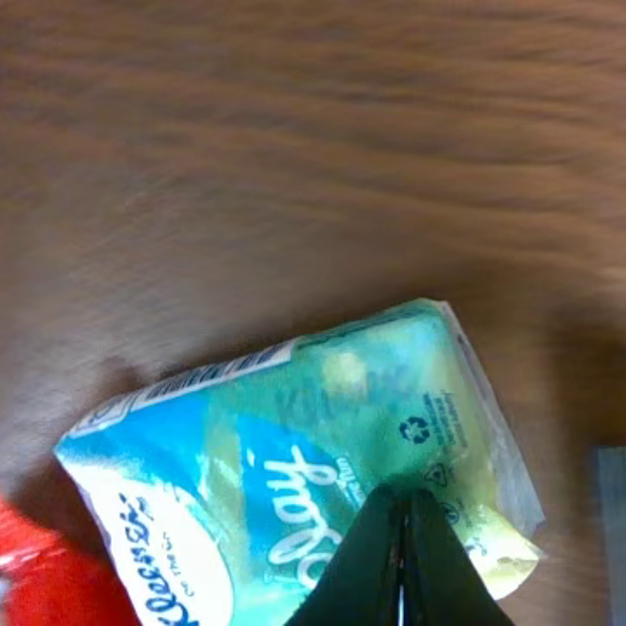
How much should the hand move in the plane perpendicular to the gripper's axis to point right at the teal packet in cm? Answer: Left 2.8 cm and up 1.1 cm.
